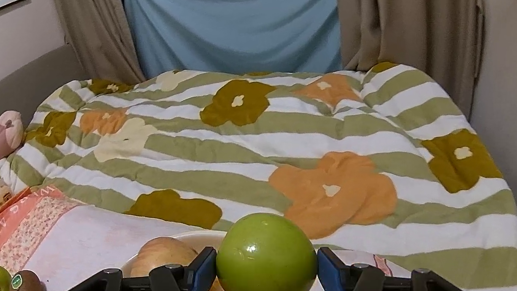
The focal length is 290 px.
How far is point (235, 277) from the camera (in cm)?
12.3
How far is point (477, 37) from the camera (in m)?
0.79
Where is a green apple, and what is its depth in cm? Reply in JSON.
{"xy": [265, 259], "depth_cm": 12.1}
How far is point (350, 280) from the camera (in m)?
0.10
